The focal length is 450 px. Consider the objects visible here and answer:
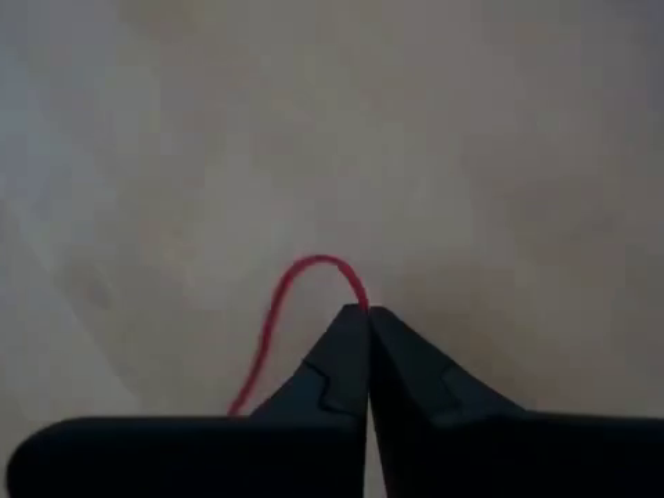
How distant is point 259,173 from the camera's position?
15.0 centimetres

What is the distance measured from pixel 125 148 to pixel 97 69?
0.115 feet

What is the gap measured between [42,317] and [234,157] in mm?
96

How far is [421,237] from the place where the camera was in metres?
0.136

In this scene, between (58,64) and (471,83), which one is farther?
(58,64)

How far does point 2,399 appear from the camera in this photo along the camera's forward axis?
16.6 cm

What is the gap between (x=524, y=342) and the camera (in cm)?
12.7

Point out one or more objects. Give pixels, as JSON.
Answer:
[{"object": "red band", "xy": [277, 307]}]

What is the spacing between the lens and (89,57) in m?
0.170

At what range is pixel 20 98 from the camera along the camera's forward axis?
176mm

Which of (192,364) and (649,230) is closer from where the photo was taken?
(649,230)

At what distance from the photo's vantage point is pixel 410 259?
0.446ft

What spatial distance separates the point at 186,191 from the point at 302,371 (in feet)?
0.339

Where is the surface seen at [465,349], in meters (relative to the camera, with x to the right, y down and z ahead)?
(0.038, 0.029, 0.130)

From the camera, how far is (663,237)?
0.121 m

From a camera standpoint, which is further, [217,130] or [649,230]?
[217,130]

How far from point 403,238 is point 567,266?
1.81 inches

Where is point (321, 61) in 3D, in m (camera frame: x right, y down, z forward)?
(-0.004, -0.062, 0.148)
